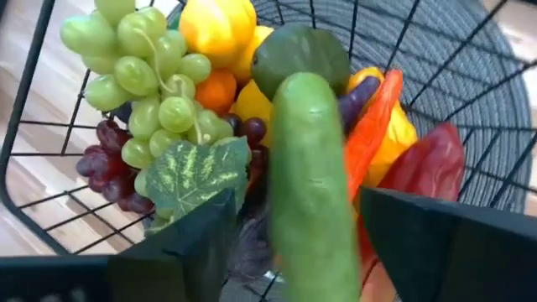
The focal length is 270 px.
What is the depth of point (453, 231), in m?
0.061
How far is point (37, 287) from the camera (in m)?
0.035
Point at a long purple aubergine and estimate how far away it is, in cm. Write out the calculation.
Pixel: (353, 101)
Opposite edges: (343, 95), (362, 107)
Apparent size = √((362 − 343)² + (107 − 95)²) = 22 px
Real size ≈ 1.4 cm
Depth = focal length × real size / apparent size = 270 × 1.4 / 22 = 17.2 cm
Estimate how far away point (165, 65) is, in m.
0.140
